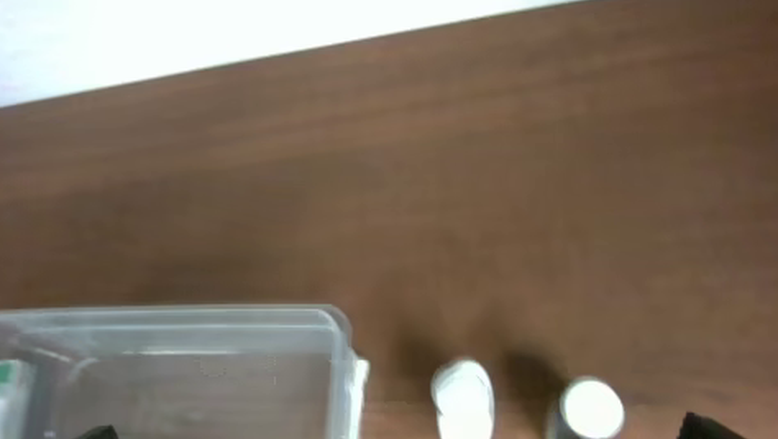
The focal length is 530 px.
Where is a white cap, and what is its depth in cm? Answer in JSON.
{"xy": [462, 392], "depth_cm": 30.6}
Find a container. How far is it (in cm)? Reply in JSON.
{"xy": [222, 385], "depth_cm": 47.1}
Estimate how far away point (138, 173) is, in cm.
59.4
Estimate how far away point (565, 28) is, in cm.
55.3
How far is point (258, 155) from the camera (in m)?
0.569
